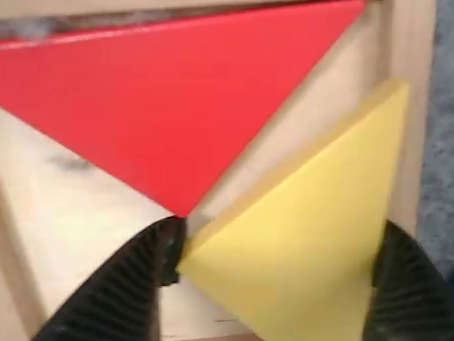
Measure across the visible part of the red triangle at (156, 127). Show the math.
True size ≈ 4.5 cm
Opposite edges: (144, 24), (166, 207)
Size in pixels = √((166 − 144)² + (207 − 24)²) = 184 px
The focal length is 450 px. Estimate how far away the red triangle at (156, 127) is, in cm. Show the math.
Depth = focal length × true size / size in pixels = 450 × 4.5 / 184 = 11.0 cm
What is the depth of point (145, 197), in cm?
12.3
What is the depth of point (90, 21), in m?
0.10
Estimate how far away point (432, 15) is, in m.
0.10
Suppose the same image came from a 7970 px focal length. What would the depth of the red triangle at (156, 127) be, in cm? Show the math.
Depth = focal length × true size / size in pixels = 7970 × 4.5 / 184 = 194.9 cm
